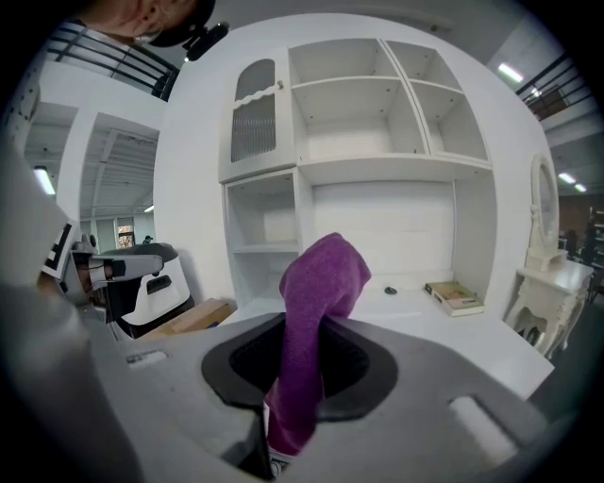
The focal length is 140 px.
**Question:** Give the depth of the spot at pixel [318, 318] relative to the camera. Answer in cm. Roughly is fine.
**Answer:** About 9cm from the camera.

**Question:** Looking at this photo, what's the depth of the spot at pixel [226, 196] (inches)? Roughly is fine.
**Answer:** The camera is 18in from the spot at pixel [226, 196].

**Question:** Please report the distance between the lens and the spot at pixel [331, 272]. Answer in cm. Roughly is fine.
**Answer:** It's roughly 10cm from the lens.

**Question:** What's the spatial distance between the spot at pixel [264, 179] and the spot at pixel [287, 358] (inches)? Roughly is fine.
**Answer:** Approximately 18in.

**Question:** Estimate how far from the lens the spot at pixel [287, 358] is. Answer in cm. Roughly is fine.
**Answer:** It's 8cm away.

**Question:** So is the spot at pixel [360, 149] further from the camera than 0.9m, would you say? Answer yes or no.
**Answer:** no

